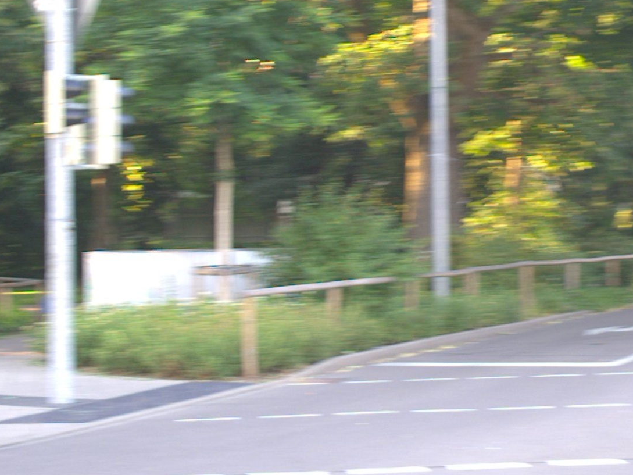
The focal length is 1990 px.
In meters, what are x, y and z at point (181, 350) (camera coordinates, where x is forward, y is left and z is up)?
(22.08, 1.50, -1.24)

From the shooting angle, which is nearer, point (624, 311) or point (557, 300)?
point (557, 300)

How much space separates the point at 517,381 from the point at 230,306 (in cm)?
693

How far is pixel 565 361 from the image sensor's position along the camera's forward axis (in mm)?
23824

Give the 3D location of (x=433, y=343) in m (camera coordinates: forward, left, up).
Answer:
(26.27, -1.55, -1.39)

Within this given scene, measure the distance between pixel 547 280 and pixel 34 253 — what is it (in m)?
27.6

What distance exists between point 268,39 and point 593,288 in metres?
13.6

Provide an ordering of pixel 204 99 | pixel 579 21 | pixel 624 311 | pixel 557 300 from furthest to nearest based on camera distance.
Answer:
1. pixel 579 21
2. pixel 624 311
3. pixel 557 300
4. pixel 204 99

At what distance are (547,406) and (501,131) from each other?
23.9 m

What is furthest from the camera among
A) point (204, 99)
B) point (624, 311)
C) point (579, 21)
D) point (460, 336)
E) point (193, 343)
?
point (579, 21)

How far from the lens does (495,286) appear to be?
3032cm

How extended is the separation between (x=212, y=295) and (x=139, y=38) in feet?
15.7

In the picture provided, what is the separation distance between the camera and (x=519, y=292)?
101 feet

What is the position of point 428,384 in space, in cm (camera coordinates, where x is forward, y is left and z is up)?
(2137, -120, -157)

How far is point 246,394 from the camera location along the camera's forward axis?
67.1 feet

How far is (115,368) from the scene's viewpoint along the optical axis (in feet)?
75.5

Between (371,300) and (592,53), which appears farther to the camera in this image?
(592,53)

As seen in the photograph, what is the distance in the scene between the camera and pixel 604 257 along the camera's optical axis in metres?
38.2

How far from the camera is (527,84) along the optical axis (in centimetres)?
4051

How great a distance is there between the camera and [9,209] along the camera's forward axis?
5901 cm

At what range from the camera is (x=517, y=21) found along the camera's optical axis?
35.0m

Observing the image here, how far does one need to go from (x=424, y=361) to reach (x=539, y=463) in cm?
1024
